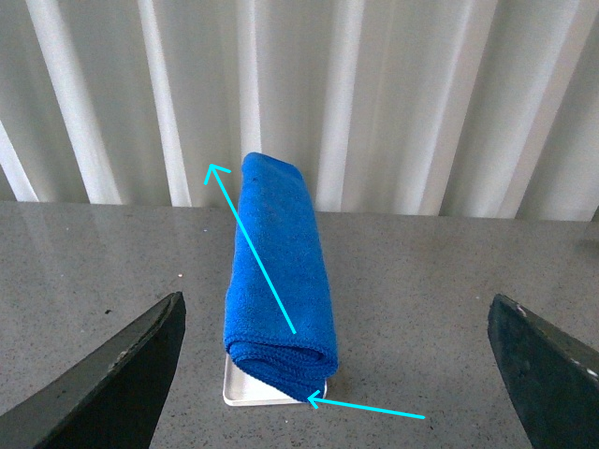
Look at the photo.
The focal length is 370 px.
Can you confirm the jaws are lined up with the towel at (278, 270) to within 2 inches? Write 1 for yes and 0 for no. 0
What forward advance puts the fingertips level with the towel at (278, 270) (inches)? About 8.1 inches.
